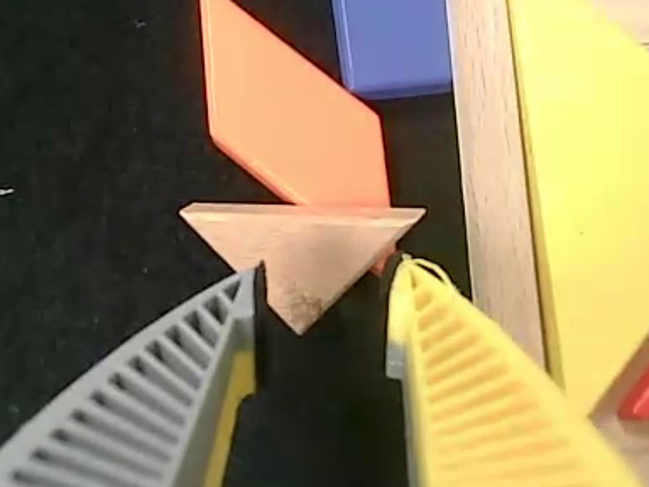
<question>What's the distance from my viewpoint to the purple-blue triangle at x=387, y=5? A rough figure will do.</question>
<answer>I'd say 0.16 m.</answer>
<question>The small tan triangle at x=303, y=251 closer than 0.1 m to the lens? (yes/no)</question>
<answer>no</answer>
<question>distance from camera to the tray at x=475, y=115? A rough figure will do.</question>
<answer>The tray at x=475, y=115 sits about 0.16 m away.</answer>
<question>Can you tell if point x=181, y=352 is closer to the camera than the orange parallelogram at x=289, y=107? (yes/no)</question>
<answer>yes</answer>
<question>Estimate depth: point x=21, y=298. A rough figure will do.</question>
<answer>0.16 m from the camera.</answer>
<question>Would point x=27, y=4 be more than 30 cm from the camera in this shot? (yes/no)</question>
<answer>no</answer>
